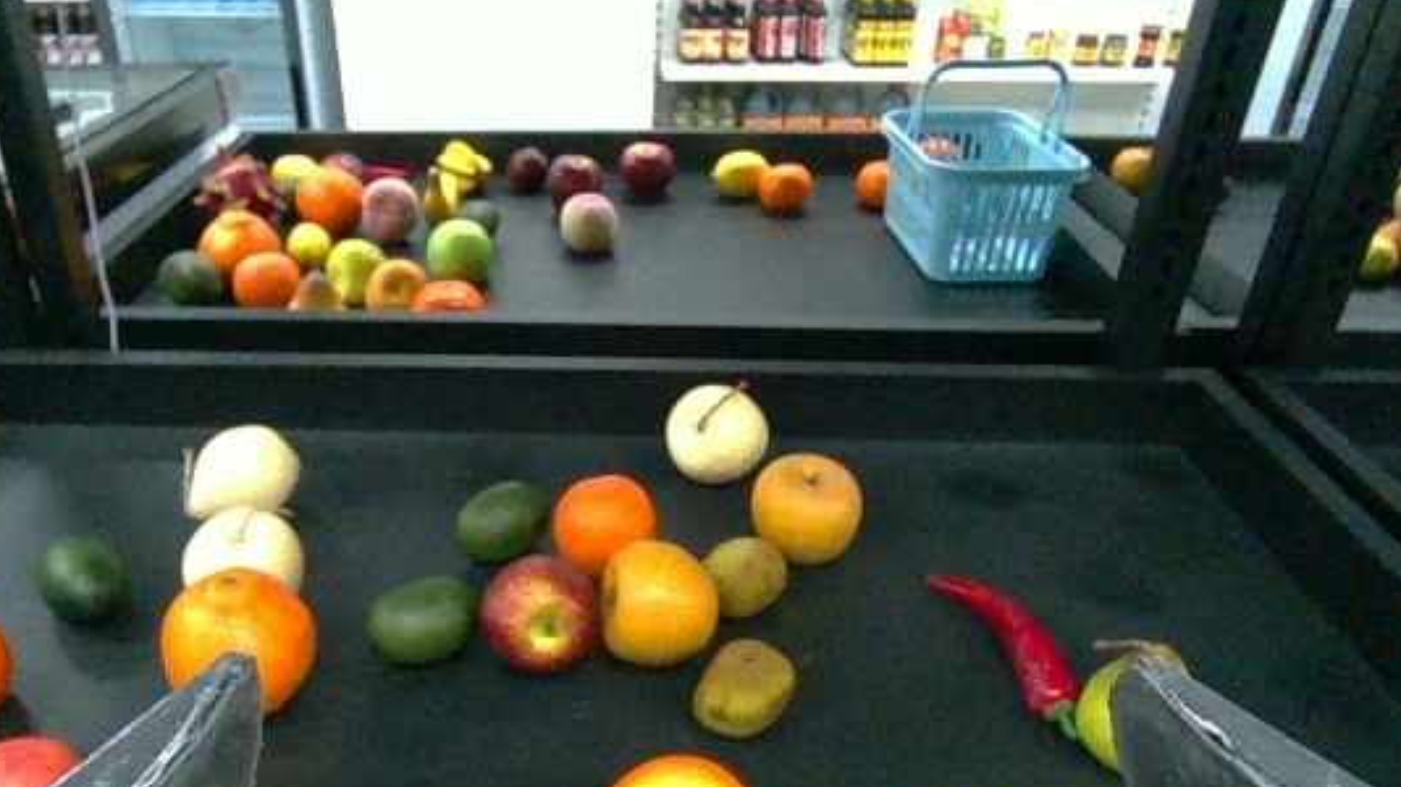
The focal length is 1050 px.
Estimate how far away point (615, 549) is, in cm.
76.9
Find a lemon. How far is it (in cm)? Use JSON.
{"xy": [735, 171], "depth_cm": 163.8}
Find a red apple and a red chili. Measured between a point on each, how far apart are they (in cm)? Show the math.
Red apple: pixel (536, 607), depth ≈ 68.7 cm
Red chili: pixel (1040, 665), depth ≈ 69.2 cm
Offset across the image ≈ 33.7 cm
Depth offset = 69.2 - 68.7 = 0.5 cm
Distance = √(offset across the image² + depth offset²) = √(33.7² + 0.5²) = 33.7 cm
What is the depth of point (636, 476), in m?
0.937
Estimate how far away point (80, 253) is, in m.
1.036
